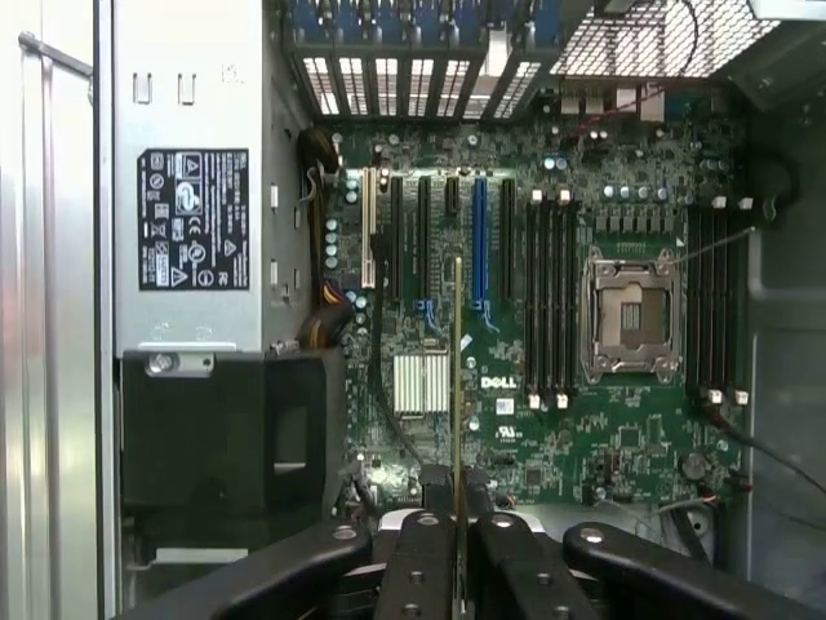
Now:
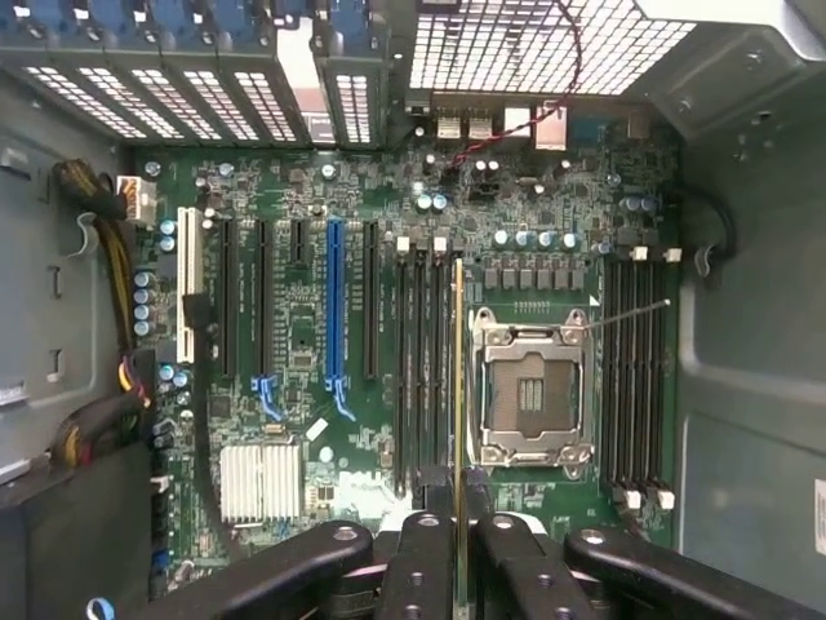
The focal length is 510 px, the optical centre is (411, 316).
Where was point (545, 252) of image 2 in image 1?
[641, 203]
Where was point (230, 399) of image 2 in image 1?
[396, 319]
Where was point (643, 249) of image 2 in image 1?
[722, 199]
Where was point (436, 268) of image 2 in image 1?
[558, 215]
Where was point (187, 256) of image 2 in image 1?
[369, 205]
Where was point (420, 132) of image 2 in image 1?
[547, 109]
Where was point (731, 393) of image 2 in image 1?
[795, 306]
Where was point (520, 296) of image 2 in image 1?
[622, 238]
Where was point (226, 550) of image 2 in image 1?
[392, 439]
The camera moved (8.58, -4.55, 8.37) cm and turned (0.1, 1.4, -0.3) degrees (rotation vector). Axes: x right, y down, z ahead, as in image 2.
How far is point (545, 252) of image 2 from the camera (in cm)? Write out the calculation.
Same point in image 1: (641, 203)
Lens distortion: small
Corrected for the turn = (641, 203) rotated by (-0.1, -1.4, 0.3) degrees = (627, 206)
Disparity in x = 627 - 545 = 82 px
Pixels from centre = 627 - 411 = 216 px
Depth = (focal length * move right - pixels from centre * move ahead) / disparity = (510 * 8.58 - 216 * 8.37) / 82 = (4375.8 - 1807.92) / 82 = 2567.88 / 82 = 31.3 cm
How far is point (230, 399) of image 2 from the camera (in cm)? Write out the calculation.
Same point in image 1: (396, 319)
Lens distortion: small
Corrected for the turn = (396, 319) rotated by (-0.1, -1.4, 0.3) degrees = (383, 320)
Disparity in x = 383 - 230 = 153 px
Pixels from centre = 383 - 411 = -28 px
Depth = (focal length * move right - pixels from centre * move ahead) / disparity = (510 * 8.58 - (-28) * 8.37) / 153 = (4375.8 - (-234.36)) / 153 = 4610.16 / 153 = 30.1 cm
